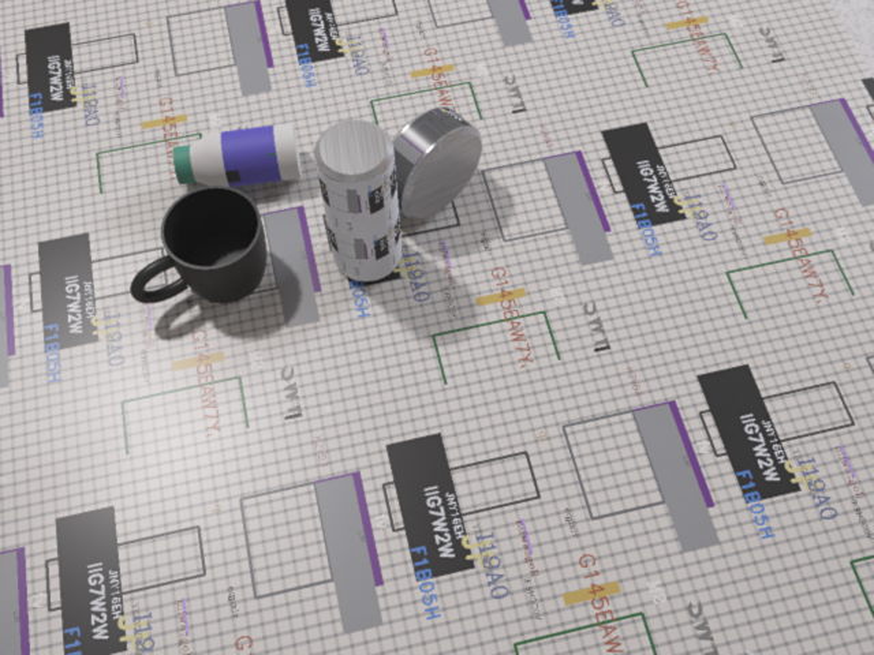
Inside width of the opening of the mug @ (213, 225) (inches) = 2.7
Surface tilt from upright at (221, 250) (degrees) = 90
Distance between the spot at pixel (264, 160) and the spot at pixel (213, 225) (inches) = 2.5
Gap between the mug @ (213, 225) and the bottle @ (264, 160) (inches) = 1.3
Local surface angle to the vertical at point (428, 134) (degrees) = 85
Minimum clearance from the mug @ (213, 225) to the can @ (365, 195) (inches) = 1.8
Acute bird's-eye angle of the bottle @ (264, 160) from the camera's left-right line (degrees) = 9
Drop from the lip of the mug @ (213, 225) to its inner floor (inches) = 2.1
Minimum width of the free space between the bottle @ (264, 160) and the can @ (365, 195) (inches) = 2.2
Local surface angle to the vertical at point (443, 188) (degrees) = 0
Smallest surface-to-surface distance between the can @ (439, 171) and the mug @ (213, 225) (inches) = 3.6
